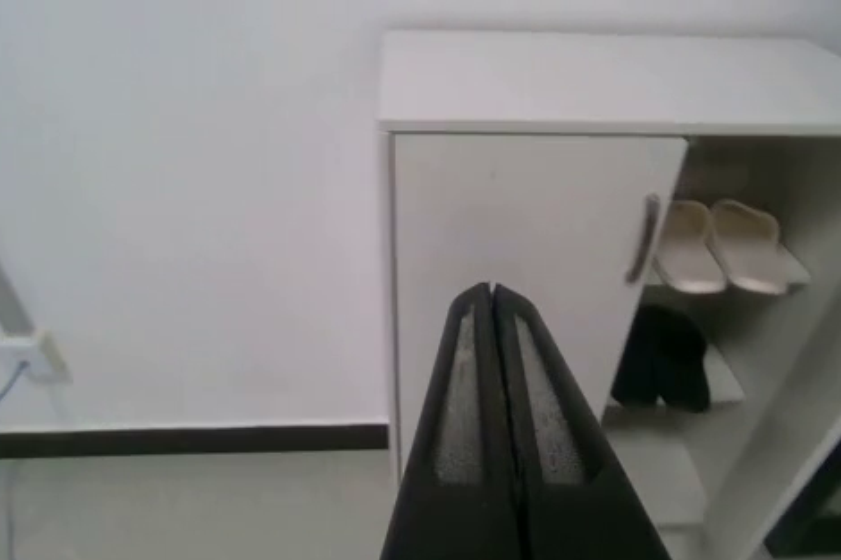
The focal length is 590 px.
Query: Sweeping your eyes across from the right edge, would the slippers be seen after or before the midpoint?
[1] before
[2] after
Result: 1
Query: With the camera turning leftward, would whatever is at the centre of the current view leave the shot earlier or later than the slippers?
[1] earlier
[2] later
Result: 2
